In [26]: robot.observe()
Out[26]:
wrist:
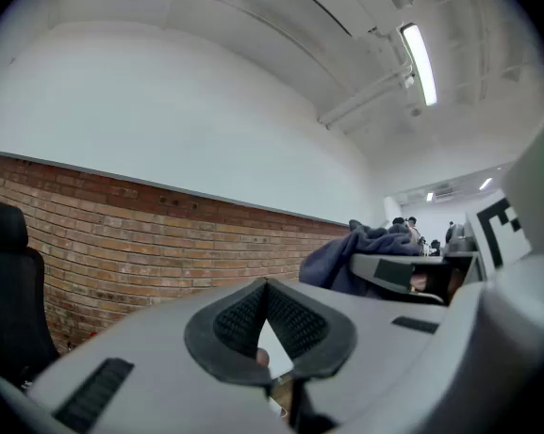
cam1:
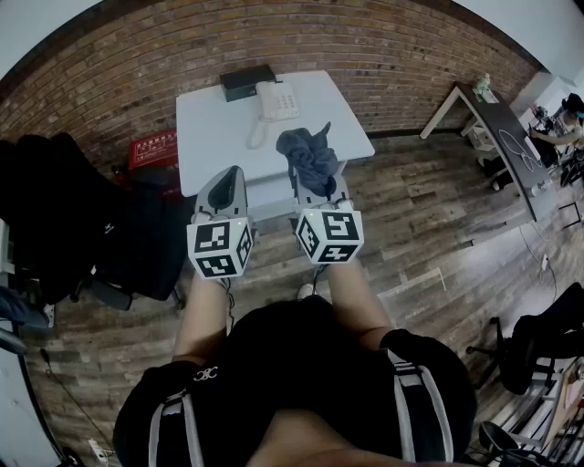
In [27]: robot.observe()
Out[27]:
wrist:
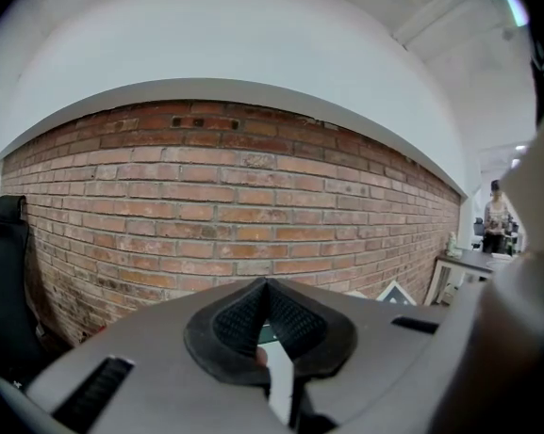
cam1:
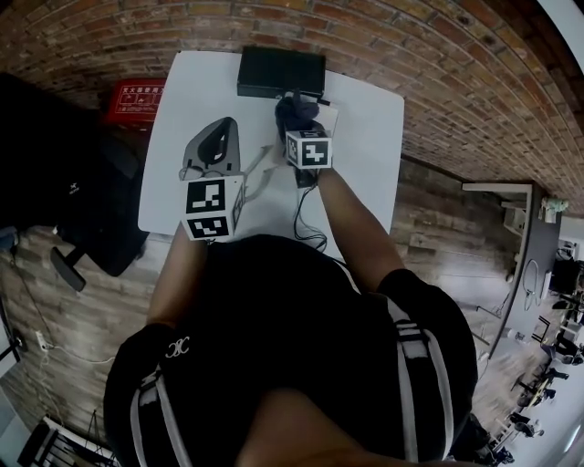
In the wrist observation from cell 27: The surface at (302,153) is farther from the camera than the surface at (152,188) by 10.8 centimeters.
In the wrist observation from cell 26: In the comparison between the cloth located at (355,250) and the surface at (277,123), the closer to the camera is the cloth located at (355,250).
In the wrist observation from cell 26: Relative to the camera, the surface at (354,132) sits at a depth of 225.4 centimeters.
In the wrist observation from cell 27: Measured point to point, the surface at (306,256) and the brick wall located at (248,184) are 32.4 centimeters apart.
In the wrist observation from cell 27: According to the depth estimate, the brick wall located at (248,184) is 43.3 centimeters from the camera.
